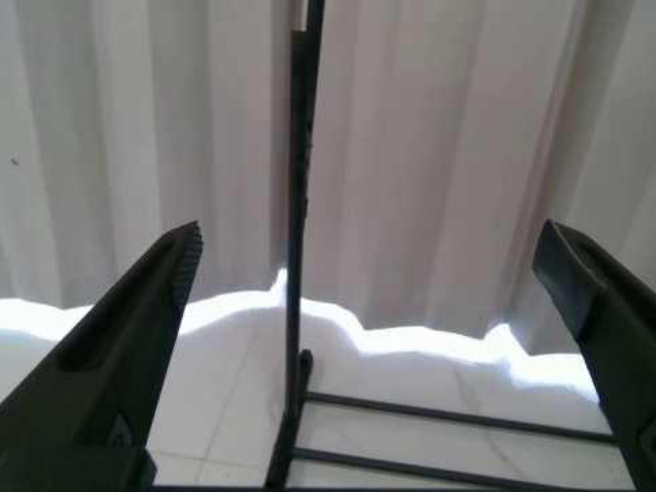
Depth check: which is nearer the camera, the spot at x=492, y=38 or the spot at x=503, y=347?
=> the spot at x=492, y=38
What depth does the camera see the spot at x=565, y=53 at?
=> approximately 0.866 m
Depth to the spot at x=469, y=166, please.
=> approximately 0.985 m
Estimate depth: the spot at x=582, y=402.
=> approximately 1.023 m
